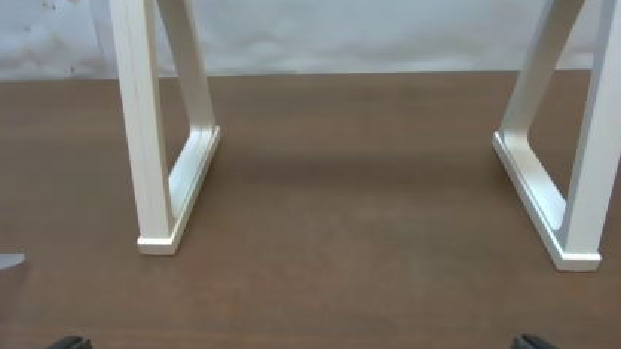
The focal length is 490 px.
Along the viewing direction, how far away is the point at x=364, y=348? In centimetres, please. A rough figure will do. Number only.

27

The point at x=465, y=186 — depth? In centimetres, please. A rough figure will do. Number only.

41

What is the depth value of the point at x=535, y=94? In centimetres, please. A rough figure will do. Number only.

41

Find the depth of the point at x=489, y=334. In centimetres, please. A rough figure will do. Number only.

28

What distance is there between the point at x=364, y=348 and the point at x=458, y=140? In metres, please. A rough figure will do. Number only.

0.26

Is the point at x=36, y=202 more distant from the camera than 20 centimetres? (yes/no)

yes

